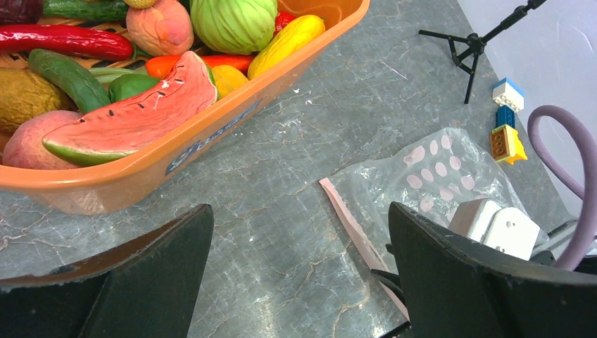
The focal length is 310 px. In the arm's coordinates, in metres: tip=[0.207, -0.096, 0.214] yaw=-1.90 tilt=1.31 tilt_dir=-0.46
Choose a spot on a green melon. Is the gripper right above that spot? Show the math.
Green melon: at (232, 21)
Where the gripper would land: (218, 257)
Offset right in the image ~ -0.028 m (as if seen from straight overhead; perspective puts the point's pixel right of the landing spot)
Offset up in the image ~ 0.215 m
Image right, in the arm's axes = (cos(yaw), sin(yaw)) = (cos(-1.90), sin(-1.90)) = (-0.323, -0.946)
Image up, in the arm's axes = (-sin(yaw), cos(yaw)) = (0.946, -0.323)
Move = offset right * image right + offset up * image up = -0.028 * (-0.323, -0.946) + 0.215 * (0.946, -0.323) = (0.212, -0.043) m
Goal = tip + move = (0.207, -0.096) + (0.212, -0.043) = (0.419, -0.139) m
Length of the move = sqrt(0.212**2 + (-0.043)**2) = 0.216 m
Lined up (within 0.02 m)? 0.216 >= 0.02, so no
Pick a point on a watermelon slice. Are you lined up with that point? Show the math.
Watermelon slice: at (134, 116)
Where the gripper would land: (218, 257)
Offset right in the image ~ -0.092 m
Offset up in the image ~ 0.087 m
Image right, in the arm's axes = (cos(yaw), sin(yaw)) = (cos(-1.90), sin(-1.90)) = (-0.323, -0.946)
Image up, in the arm's axes = (-sin(yaw), cos(yaw)) = (0.946, -0.323)
Move = offset right * image right + offset up * image up = -0.092 * (-0.323, -0.946) + 0.087 * (0.946, -0.323) = (0.112, 0.059) m
Goal = tip + move = (0.207, -0.096) + (0.112, 0.059) = (0.319, -0.037) m
Length of the move = sqrt(0.112**2 + 0.059**2) = 0.127 m
Lined up (within 0.02 m)? 0.127 >= 0.02, so no
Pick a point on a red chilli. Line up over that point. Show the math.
Red chilli: at (63, 39)
Where the gripper would land: (218, 257)
Offset right in the image ~ -0.172 m
Offset up in the image ~ 0.185 m
Image right, in the arm's axes = (cos(yaw), sin(yaw)) = (cos(-1.90), sin(-1.90)) = (-0.323, -0.946)
Image up, in the arm's axes = (-sin(yaw), cos(yaw)) = (0.946, -0.323)
Move = offset right * image right + offset up * image up = -0.172 * (-0.323, -0.946) + 0.185 * (0.946, -0.323) = (0.231, 0.103) m
Goal = tip + move = (0.207, -0.096) + (0.231, 0.103) = (0.438, 0.007) m
Length of the move = sqrt(0.231**2 + 0.103**2) = 0.253 m
Already lined up (within 0.02 m)? 0.253 >= 0.02, so no
